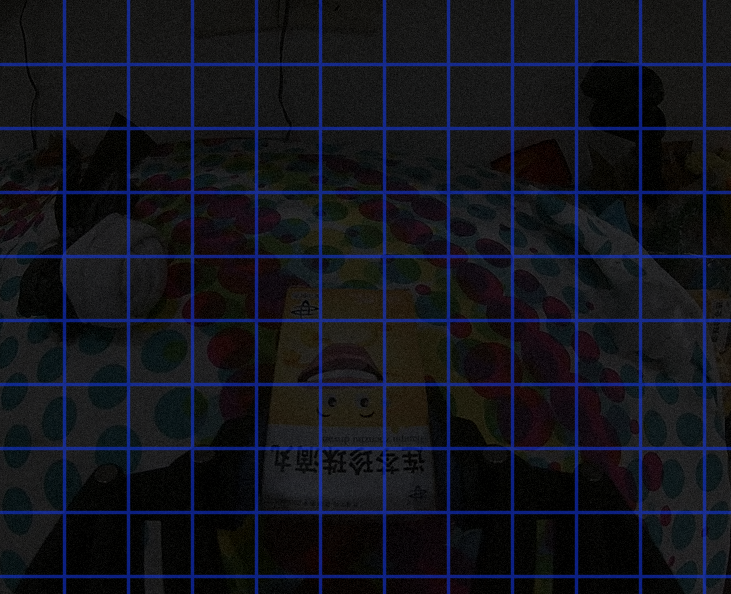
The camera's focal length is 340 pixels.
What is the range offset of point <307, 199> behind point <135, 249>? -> By about 10.5 cm.
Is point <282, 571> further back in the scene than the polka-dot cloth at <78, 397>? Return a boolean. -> false
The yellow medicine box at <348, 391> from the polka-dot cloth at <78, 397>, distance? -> 13.2 cm or so.
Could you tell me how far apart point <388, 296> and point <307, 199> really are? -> I get 13.3 cm.
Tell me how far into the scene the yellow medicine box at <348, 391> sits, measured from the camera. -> About 10.5 cm from the camera.
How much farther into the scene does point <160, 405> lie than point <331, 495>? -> Just about 3.7 cm.
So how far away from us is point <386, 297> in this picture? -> 13.1 cm or so.
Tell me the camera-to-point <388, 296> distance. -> 13.2 cm from the camera.
